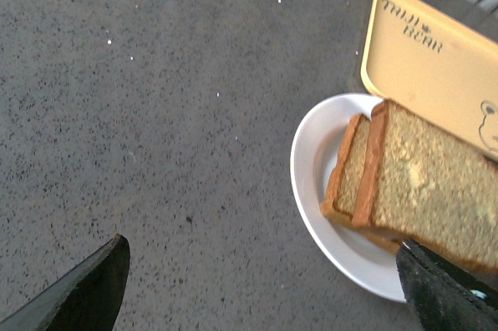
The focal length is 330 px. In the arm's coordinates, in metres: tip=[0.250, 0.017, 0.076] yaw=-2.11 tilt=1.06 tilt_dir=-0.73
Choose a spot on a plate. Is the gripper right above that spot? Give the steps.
Plate: at (365, 263)
Going straight down, the gripper lands at: (165, 307)
Offset right in the picture ≈ 0.154 m
Offset up in the picture ≈ 0.039 m
Picture right, in the arm's axes = (cos(yaw), sin(yaw)) = (cos(-2.11), sin(-2.11)) = (-0.513, -0.858)
Picture up, in the arm's axes = (-sin(yaw), cos(yaw)) = (0.858, -0.513)
Move = offset right · picture right + offset up · picture up = 0.154 · (-0.513, -0.858) + 0.039 · (0.858, -0.513) = (-0.046, -0.152) m
New position = tip + move = (0.250, 0.017) + (-0.046, -0.152) = (0.204, -0.135) m
Length of the move = √((-0.046)² + (-0.152)²) = 0.159 m
Lined up (within 0.02 m)? 0.159 ≥ 0.02, so no
